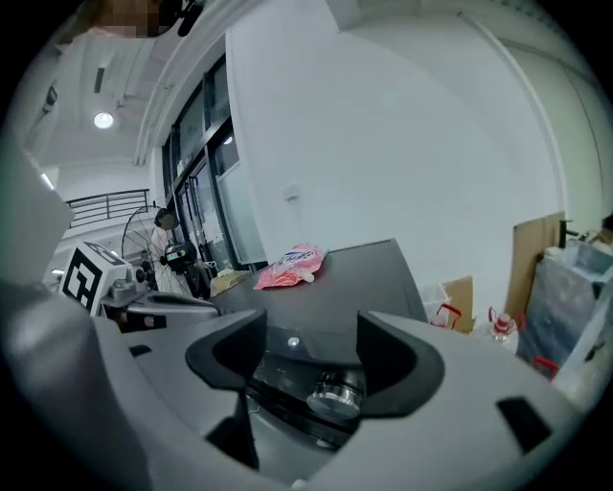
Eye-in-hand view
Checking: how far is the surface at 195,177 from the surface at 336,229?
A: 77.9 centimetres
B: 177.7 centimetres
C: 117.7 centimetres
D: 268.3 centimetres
D
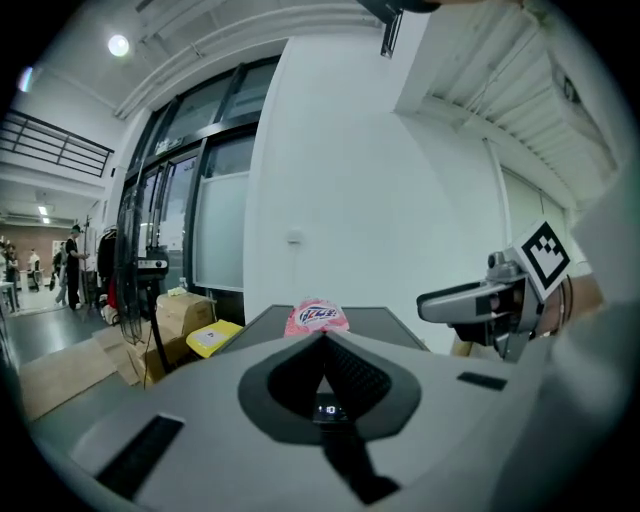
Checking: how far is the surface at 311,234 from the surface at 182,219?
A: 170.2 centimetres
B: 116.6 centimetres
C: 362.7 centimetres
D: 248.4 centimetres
A
